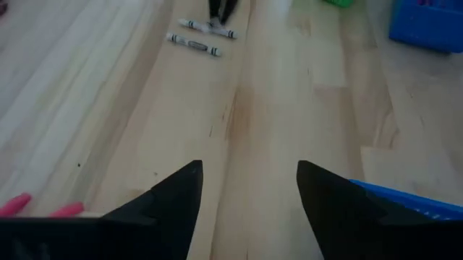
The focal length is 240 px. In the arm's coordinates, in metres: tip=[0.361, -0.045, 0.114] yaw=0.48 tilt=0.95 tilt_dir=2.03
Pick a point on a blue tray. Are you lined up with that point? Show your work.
Blue tray: pixel (443, 211)
Where the gripper would land if lowered straight down: (242, 228)
Gap right in the picture ≈ 0.139 m
Gap up in the picture ≈ 0.000 m
Picture right, in the arm's axes = (cos(yaw), sin(yaw)) = (cos(0.48), sin(0.48)) = (0.887, 0.462)
Picture up, in the arm's axes = (-sin(yaw), cos(yaw)) = (-0.462, 0.887)
Move = gap right × picture right + gap up × picture up = 0.139 × (0.887, 0.462) + 0.000 × (-0.462, 0.887) = (0.123, 0.064) m
New position = tip + move = (0.361, -0.045) + (0.123, 0.064) = (0.484, 0.019) m
Distance to move = √(0.123² + 0.064²) = 0.139 m
Lined up (within 0.02 m)? 0.139 ≥ 0.02, so no
